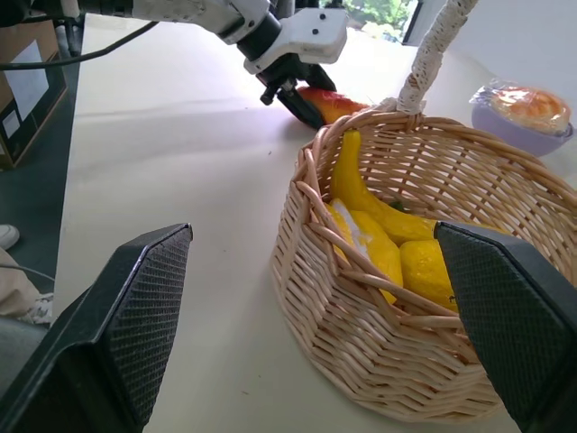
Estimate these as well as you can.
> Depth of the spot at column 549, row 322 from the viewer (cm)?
5.9 cm
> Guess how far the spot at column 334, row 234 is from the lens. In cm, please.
16.3 cm
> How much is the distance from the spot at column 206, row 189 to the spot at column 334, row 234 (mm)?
191 mm
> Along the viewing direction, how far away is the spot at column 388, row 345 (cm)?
16.4 cm
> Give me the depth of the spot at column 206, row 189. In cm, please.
32.5 cm
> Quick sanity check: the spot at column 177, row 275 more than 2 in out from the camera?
Yes
